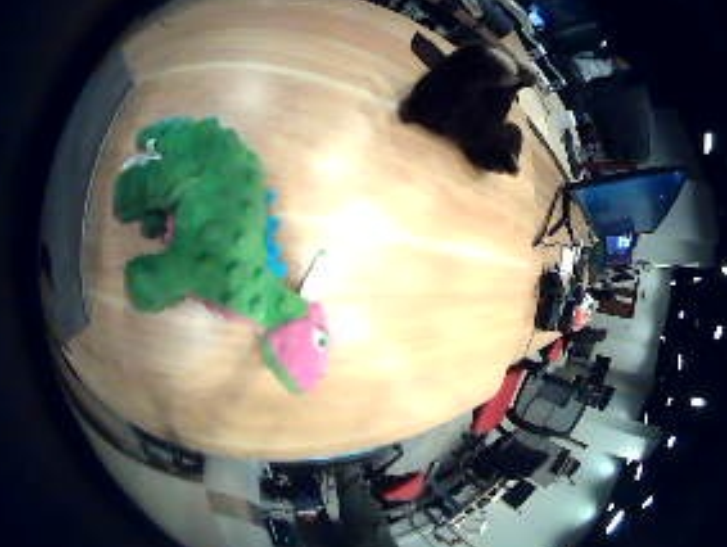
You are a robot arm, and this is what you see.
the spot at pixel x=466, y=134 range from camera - 0.19 metres
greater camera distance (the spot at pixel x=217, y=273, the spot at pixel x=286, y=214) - The spot at pixel x=286, y=214
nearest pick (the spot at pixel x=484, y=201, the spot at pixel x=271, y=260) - The spot at pixel x=271, y=260
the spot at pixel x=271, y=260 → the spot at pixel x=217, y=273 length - 0.05 metres
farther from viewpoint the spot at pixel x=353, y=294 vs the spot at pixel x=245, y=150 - The spot at pixel x=353, y=294
